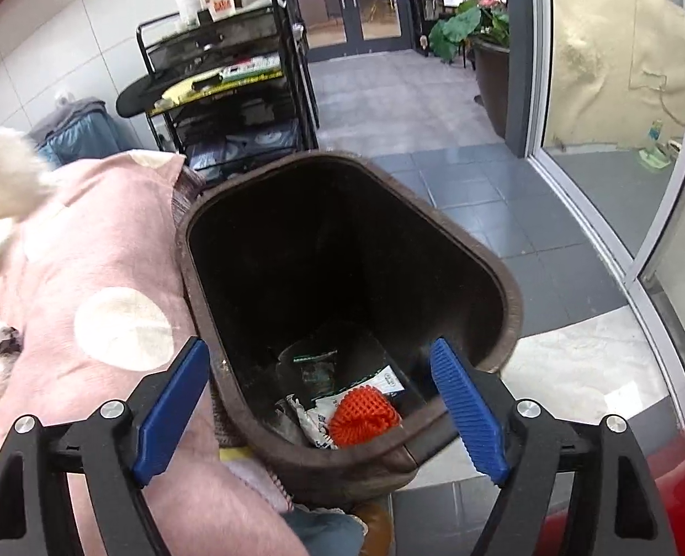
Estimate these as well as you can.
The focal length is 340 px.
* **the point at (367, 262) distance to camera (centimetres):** 42
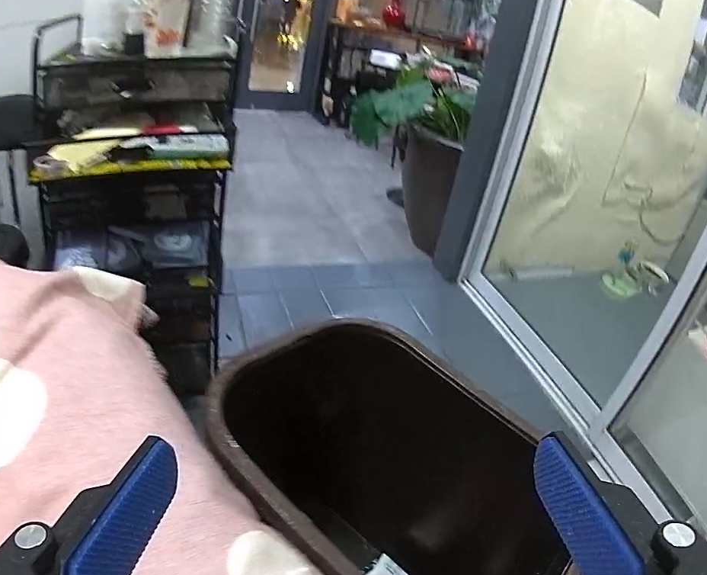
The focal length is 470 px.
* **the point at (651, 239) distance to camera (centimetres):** 208
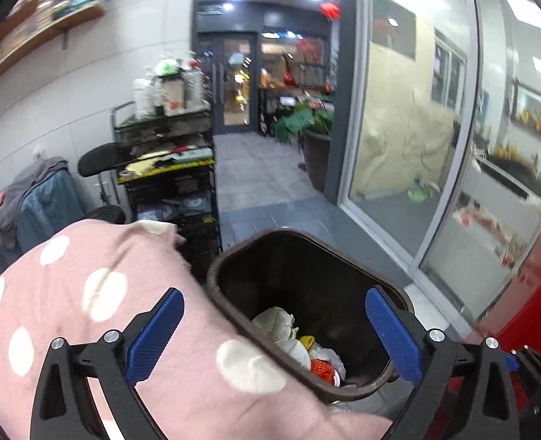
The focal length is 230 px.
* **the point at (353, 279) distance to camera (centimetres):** 36
